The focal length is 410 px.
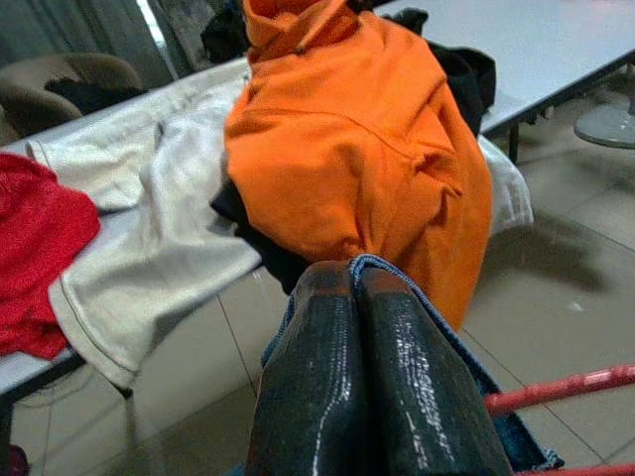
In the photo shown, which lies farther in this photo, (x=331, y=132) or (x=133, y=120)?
(x=133, y=120)

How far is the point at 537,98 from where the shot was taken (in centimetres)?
44.3

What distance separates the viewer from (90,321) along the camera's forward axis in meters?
0.288

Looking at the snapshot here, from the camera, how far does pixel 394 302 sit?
0.069m

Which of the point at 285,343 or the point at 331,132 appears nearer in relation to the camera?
the point at 285,343

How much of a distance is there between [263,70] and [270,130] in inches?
3.36

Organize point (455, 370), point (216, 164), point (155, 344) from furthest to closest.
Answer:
point (216, 164) > point (155, 344) > point (455, 370)

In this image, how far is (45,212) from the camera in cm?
40.7

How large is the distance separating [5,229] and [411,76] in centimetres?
42.3

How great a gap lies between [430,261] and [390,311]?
293mm

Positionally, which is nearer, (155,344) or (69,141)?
(155,344)

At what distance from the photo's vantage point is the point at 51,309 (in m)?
0.311

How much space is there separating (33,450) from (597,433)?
1.266 metres

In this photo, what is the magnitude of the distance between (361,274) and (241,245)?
0.800ft

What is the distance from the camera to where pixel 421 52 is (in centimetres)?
38.0

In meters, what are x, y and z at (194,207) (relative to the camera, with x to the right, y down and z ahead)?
(-0.108, -0.025, 0.344)

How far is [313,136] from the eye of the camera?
1.031 ft

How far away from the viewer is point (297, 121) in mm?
328

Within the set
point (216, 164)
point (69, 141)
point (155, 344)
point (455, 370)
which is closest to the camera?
point (455, 370)

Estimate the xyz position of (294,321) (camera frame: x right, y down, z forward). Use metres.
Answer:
(-0.005, 0.015, 0.072)

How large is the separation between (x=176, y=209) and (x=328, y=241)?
132 millimetres

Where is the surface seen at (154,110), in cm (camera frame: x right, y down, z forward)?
(-25.4, -19.1, 60.9)

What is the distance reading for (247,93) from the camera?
0.403 meters
